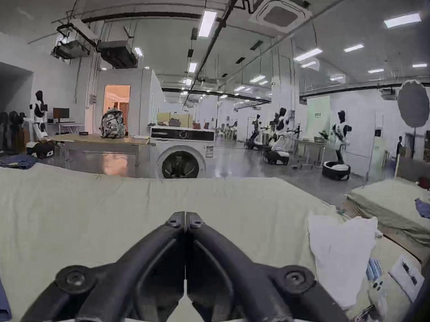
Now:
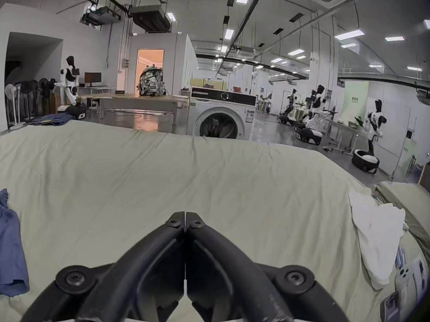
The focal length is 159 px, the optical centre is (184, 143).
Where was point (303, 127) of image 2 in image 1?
[269, 150]
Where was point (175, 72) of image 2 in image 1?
[142, 108]
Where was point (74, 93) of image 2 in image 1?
[42, 129]
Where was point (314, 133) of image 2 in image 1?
[280, 154]
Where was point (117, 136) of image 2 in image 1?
[77, 183]
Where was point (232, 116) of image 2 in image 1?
[192, 153]
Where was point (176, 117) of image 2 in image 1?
[138, 157]
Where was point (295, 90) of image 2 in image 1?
[258, 115]
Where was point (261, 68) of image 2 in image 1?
[225, 97]
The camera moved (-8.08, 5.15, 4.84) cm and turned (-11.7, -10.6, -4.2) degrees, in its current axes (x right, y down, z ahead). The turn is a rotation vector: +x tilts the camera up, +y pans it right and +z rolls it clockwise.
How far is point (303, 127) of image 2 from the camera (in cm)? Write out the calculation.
Match in image 1: (269, 150)
Lens distortion: too large to triangulate
Estimated depth ≈ 336.3 cm
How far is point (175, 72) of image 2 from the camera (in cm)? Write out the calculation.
Match in image 1: (142, 108)
Lens distortion: too large to triangulate
Estimated depth ≈ 576.9 cm
